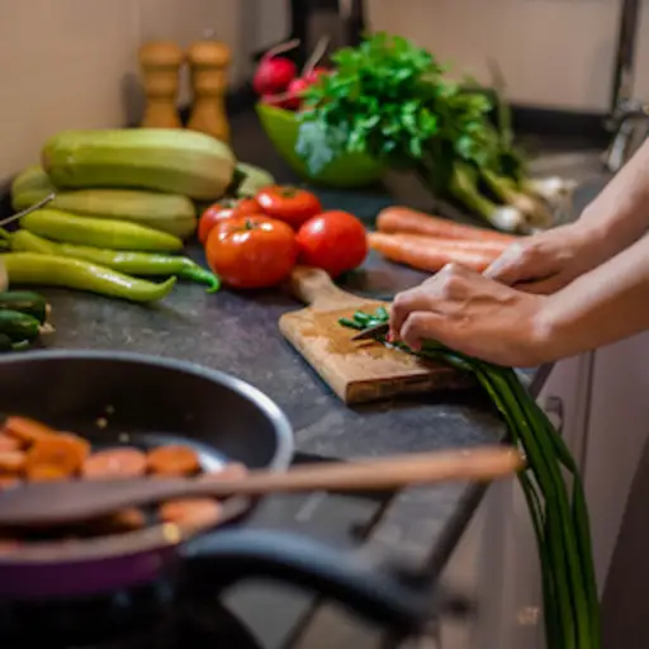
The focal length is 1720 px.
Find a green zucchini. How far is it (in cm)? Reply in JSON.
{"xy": [140, 161], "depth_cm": 169.2}
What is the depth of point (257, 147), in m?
2.100
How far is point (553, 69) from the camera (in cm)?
223.6
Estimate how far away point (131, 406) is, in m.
1.300
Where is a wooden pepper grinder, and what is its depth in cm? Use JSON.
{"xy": [209, 88], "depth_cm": 197.2}
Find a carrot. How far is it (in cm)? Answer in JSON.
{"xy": [434, 226], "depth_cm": 174.4}
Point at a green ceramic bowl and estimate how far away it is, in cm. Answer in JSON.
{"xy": [332, 171], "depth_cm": 190.4}
